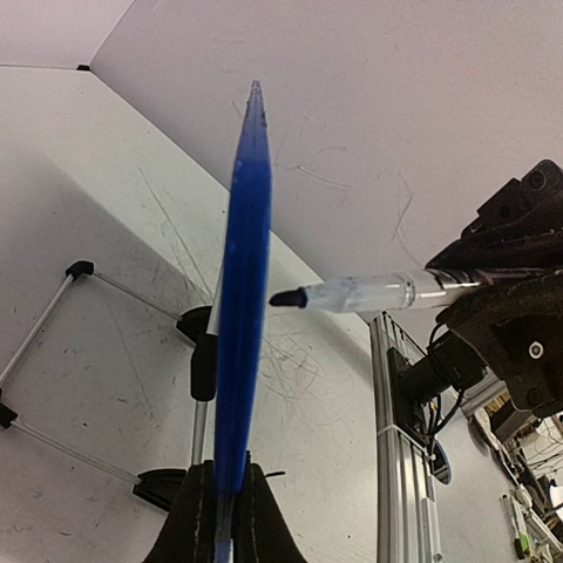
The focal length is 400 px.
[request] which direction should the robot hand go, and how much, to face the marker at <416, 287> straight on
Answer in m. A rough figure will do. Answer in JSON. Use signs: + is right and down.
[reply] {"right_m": 0.04, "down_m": -0.05}
